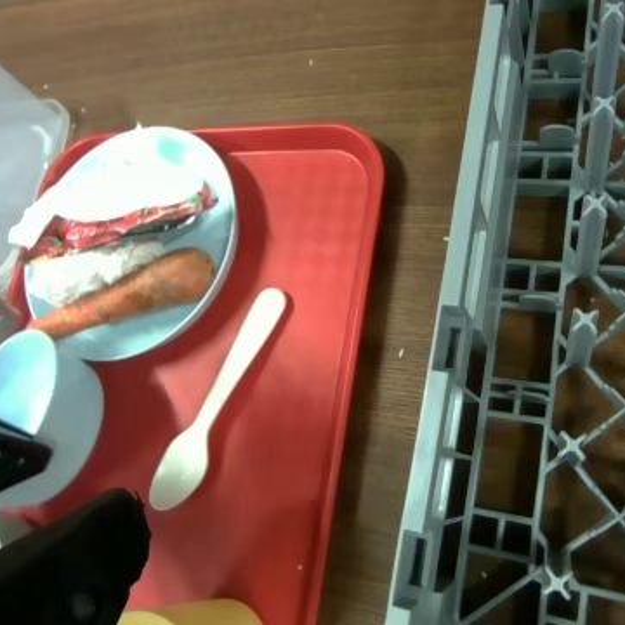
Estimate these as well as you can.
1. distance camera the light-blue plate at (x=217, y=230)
~15.7 inches
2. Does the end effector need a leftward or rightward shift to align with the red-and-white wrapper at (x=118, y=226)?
left
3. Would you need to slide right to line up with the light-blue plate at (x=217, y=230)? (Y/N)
N
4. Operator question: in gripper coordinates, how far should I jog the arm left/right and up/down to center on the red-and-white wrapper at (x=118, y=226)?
7.4 inches to the left, 1.5 inches down
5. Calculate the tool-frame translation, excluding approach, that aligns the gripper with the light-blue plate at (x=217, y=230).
4.6 inches to the left, 1.6 inches down
